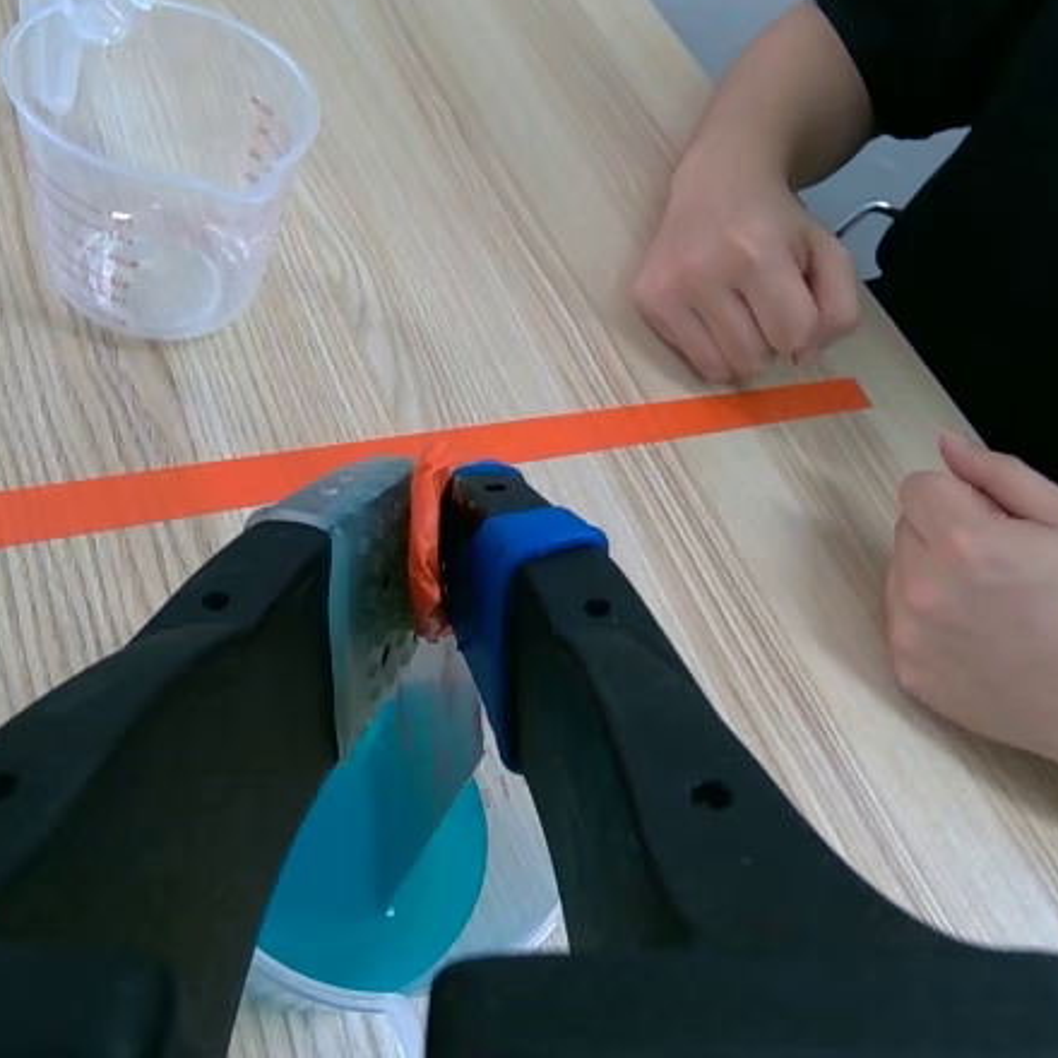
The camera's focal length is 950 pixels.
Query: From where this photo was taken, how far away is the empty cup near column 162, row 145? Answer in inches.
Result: 13.7 in
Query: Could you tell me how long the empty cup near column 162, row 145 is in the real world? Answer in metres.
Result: 0.111 m
